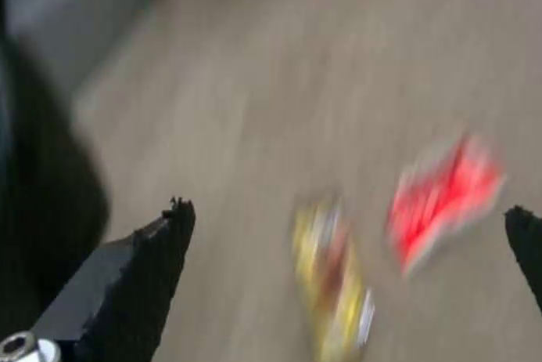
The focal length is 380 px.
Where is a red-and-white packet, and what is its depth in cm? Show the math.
Position in the image: (448, 191)
Edges: (389, 235), (493, 157)
Size in pixels = √((493 - 389)² + (235 - 157)²) = 130 px
Physical size ≈ 16.3 cm
Depth = focal length · physical size / size in pixels = 380 · 16.3 / 130 = 47.6 cm
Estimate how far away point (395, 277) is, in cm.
45.2
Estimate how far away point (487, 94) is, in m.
0.554
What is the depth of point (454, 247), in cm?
45.6
